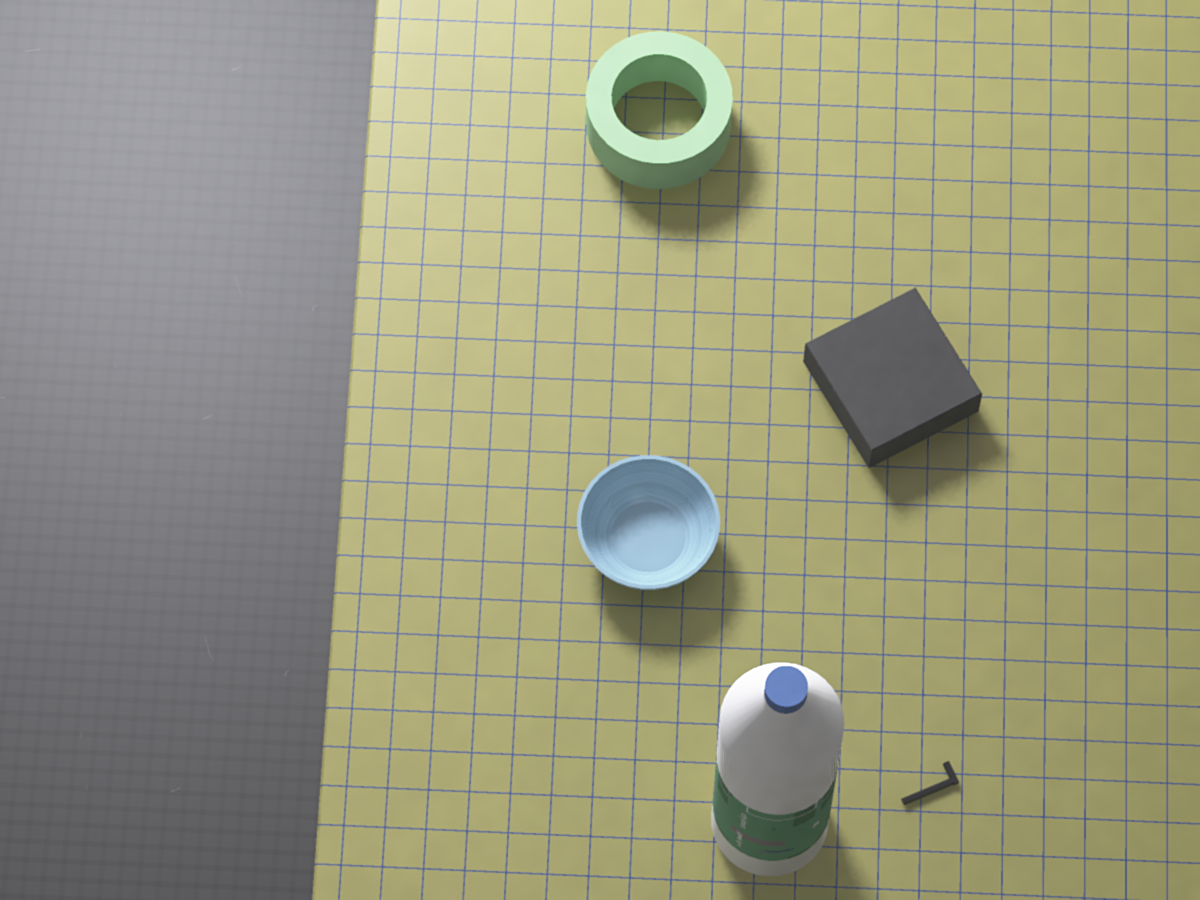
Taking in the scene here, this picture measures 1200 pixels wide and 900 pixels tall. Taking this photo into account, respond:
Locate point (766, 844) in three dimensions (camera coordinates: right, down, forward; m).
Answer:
(0.122, 0.289, 3.322)

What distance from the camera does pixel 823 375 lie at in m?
3.512

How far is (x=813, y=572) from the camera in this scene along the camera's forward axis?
3487mm

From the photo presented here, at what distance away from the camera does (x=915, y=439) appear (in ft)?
11.534

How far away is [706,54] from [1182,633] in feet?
1.949

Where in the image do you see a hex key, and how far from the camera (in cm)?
(934,787), 341.7 cm

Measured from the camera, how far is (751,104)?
363.6cm

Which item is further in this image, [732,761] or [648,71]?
[648,71]

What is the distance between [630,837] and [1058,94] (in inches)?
27.96

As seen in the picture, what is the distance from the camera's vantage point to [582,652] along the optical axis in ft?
11.360

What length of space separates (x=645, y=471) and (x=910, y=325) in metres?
0.237

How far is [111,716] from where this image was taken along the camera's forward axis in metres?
4.107

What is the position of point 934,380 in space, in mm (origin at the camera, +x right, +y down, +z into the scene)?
(258, -54, 3506)

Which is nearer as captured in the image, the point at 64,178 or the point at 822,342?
the point at 822,342

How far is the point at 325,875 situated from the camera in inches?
133.71

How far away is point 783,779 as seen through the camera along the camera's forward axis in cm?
318.0

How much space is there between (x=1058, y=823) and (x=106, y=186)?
1.318 metres

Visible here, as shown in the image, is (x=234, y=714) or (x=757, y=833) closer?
(x=757, y=833)
